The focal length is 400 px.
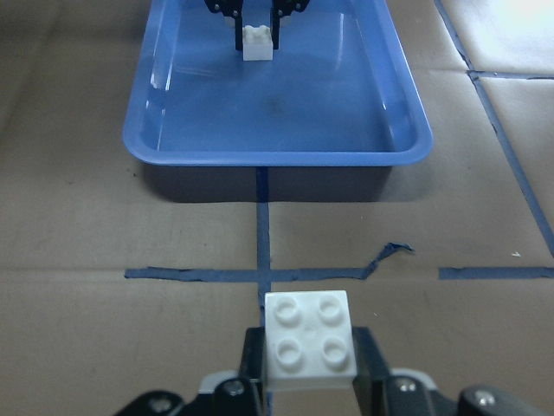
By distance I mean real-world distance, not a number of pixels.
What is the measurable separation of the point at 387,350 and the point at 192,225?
6.74 inches

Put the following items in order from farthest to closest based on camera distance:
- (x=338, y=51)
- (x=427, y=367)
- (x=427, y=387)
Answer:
(x=338, y=51)
(x=427, y=367)
(x=427, y=387)

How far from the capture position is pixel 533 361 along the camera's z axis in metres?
0.28

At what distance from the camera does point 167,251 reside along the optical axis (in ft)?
1.01

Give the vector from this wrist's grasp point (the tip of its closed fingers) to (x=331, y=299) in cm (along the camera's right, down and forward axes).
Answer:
(0.8, -2.3, -0.7)

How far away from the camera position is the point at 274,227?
323mm

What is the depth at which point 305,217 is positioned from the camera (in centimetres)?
33.0

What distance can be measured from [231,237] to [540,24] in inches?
19.63

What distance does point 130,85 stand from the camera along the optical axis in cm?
41.0

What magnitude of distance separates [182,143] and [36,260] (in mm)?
150

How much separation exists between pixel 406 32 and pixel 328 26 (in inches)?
3.76

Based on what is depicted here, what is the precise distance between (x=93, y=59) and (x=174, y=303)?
0.30m

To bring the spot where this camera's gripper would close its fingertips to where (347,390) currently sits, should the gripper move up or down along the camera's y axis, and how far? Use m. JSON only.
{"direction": "down", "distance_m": 0.059}

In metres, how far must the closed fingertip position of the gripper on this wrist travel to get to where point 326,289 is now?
0.14

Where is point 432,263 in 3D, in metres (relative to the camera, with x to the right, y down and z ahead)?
(0.119, 0.043, 0.313)

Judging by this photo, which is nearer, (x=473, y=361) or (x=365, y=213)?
(x=473, y=361)

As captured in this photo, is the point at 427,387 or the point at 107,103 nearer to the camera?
the point at 427,387

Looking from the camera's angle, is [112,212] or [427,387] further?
[112,212]

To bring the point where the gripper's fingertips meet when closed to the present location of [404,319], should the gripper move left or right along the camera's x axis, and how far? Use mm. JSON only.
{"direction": "right", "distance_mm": 78}

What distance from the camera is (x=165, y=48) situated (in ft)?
1.38

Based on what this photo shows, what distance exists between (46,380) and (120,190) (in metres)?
0.15

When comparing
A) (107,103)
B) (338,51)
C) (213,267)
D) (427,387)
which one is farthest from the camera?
(338,51)

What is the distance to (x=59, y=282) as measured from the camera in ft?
0.95

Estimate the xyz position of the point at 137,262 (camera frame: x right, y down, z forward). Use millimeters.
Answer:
(-106, 40, 300)

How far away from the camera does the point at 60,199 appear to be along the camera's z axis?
32.8 centimetres

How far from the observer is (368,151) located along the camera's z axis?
0.37 metres

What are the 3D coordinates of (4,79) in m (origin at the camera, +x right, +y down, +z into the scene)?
(-0.278, -0.131, 0.405)
